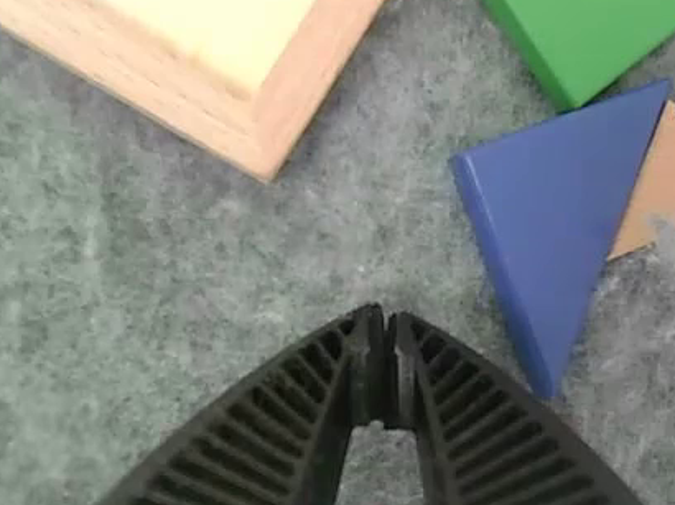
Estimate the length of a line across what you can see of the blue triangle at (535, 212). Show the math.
Physical span ~ 3.2 cm
Opposite edges: (456, 184), (612, 241)
Span in the image = sqrt((612 - 456)**2 + (241 - 184)**2) = 166 px
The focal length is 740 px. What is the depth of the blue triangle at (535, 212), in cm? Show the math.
Distance = focal length * physical span / span in the image = 740 * 3.2 / 166 = 14.3 cm
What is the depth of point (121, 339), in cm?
13.0
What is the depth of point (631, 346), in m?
0.148
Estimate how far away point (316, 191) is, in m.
0.138
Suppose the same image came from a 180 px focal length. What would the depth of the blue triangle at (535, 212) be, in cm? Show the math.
Distance = focal length * physical span / span in the image = 180 * 3.2 / 166 = 3.5 cm
